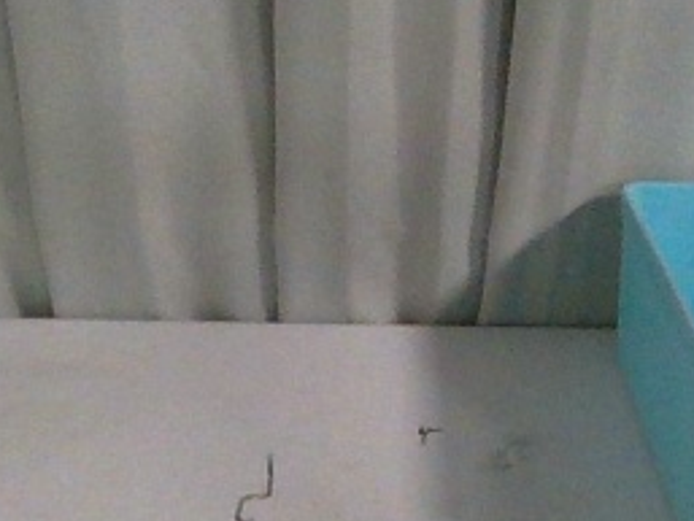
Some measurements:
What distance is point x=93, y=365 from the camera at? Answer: 24.2 inches
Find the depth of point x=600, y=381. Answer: 23.4 inches
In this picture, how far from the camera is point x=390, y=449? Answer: 21.5 inches
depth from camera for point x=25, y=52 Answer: 22.2 inches
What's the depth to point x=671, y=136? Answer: 22.9 inches
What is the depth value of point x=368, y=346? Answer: 24.8 inches
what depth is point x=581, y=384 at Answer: 23.3 inches
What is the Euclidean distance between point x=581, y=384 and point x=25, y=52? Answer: 13.5 inches
